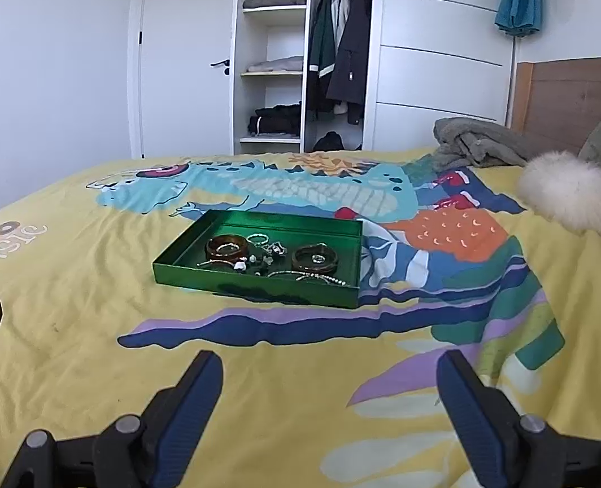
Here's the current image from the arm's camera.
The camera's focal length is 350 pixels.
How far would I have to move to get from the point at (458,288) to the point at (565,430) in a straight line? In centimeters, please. ~27.8cm.
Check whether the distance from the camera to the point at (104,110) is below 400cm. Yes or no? Yes.
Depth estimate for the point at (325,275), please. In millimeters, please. ~525mm.
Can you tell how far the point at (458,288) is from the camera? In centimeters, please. ~44.8cm.
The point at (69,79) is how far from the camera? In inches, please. ~68.7in.
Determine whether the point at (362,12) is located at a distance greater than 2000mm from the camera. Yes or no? No.
